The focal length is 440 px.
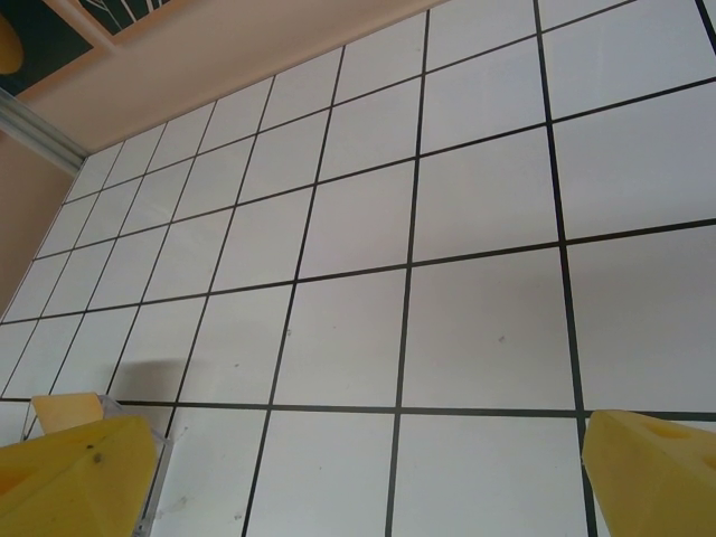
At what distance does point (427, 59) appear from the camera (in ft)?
1.34

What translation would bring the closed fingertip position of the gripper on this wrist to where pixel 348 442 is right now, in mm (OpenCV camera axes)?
(-8, 70, 178)

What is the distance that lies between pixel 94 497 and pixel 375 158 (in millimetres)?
341

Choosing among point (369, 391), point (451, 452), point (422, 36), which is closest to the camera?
point (451, 452)

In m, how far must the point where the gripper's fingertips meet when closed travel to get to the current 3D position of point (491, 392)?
0.17

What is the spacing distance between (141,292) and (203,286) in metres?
0.09

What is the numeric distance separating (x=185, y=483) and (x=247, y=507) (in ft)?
0.21

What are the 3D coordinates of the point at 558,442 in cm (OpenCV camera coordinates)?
(10.0, 8.4, 21.7)

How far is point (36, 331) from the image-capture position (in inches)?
21.10

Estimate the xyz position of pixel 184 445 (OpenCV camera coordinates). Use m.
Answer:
(-0.133, 0.132, 0.335)

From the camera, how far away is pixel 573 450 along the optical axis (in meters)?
0.21

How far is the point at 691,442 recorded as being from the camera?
0.07 metres

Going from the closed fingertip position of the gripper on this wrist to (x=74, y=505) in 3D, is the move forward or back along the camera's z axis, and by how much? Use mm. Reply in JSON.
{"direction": "back", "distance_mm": 24}

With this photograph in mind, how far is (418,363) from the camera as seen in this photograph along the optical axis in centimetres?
27.3

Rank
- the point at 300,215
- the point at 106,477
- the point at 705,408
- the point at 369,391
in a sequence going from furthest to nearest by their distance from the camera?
the point at 300,215 > the point at 369,391 > the point at 705,408 > the point at 106,477

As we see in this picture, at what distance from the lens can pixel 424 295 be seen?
0.964ft

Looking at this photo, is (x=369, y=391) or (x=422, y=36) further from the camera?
(x=422, y=36)

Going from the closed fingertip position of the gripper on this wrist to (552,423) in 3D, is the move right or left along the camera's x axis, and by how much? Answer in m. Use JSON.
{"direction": "right", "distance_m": 0.097}

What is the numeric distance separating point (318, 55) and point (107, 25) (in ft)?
0.91

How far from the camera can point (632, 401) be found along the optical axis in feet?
0.69

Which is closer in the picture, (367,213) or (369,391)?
(369,391)

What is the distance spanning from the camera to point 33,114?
712 mm

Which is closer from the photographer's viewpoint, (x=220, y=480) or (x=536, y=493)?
(x=536, y=493)

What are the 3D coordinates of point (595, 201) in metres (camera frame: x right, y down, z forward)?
(0.144, -0.043, 0.266)

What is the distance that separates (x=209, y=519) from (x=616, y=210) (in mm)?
324

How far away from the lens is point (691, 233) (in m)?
0.23

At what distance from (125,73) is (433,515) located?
0.67 meters
